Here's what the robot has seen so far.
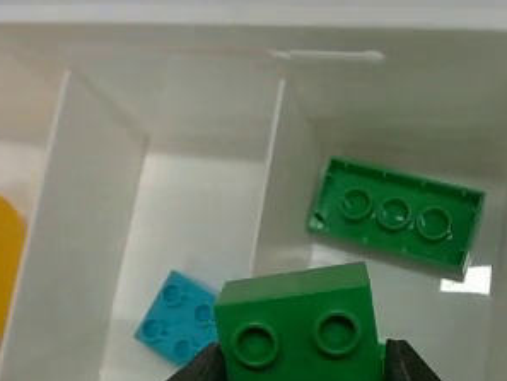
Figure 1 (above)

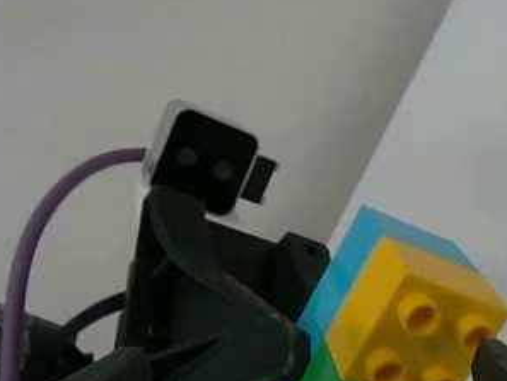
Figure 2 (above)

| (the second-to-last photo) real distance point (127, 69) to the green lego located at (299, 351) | 16 cm. |
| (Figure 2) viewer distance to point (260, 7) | 73 cm. |
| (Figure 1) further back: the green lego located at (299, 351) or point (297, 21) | Point (297, 21). |
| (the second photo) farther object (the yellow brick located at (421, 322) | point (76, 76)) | Point (76, 76). |
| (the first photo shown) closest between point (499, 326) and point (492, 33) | Point (492, 33). |
